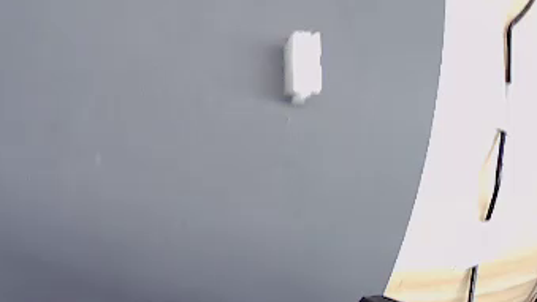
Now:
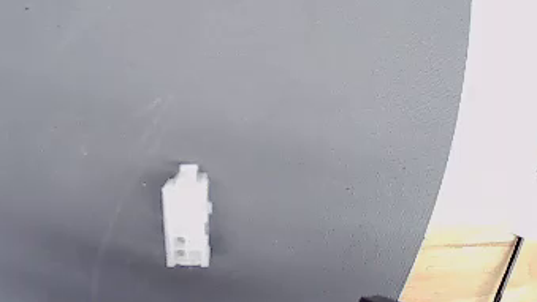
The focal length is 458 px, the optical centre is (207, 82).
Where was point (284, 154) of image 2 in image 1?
[346, 36]
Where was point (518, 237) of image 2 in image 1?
[501, 130]
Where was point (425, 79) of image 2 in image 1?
[421, 3]
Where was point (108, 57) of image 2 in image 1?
out of view
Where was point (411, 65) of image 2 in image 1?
out of view
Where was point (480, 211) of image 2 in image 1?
[468, 97]
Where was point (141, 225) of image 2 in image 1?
[257, 82]
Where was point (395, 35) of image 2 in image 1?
out of view
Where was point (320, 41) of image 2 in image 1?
out of view
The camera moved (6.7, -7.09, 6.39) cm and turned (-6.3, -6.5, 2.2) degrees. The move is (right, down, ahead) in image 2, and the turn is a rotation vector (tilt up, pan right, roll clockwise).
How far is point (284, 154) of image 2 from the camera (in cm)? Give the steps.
Match in image 1: (346, 36)
Lens distortion: too large to triangulate
Depth ~ 13.7 cm
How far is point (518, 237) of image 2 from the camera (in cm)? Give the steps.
Match in image 1: (501, 130)
Lens distortion: too large to triangulate
Depth ~ 13.1 cm
